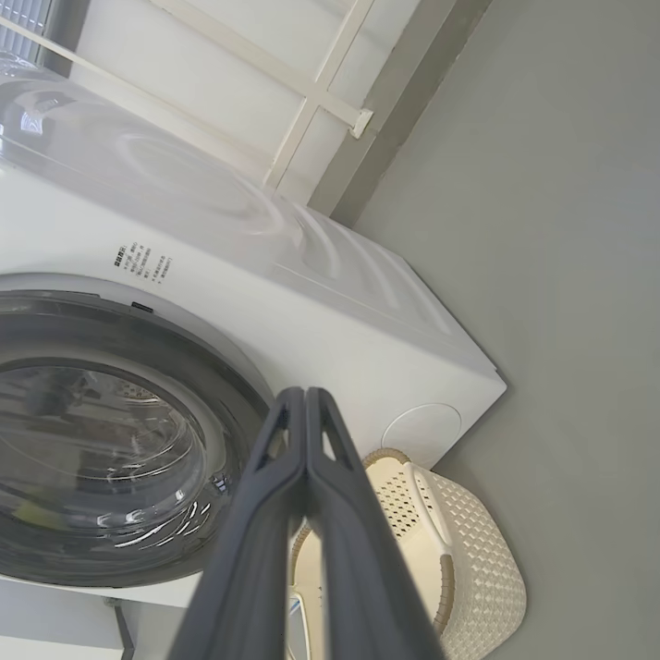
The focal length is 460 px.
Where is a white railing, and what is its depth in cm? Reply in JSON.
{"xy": [311, 85], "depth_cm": 106.2}
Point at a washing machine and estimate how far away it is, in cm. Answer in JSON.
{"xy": [30, 302], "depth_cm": 35.5}
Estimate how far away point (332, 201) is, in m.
1.144
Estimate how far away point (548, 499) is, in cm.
46.5
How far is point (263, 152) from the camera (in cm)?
114.5
